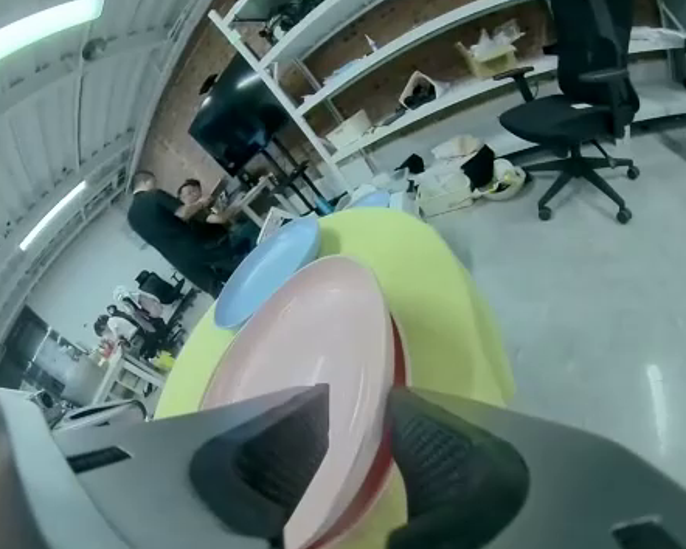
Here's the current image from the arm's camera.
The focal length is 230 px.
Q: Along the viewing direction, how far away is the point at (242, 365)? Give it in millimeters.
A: 219 millimeters
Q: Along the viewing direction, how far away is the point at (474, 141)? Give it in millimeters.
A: 1276 millimeters
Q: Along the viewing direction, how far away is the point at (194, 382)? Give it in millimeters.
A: 343 millimeters
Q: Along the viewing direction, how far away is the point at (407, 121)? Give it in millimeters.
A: 1267 millimeters
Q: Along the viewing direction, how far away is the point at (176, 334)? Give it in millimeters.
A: 3215 millimeters
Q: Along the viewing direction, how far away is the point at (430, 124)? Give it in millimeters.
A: 1696 millimeters
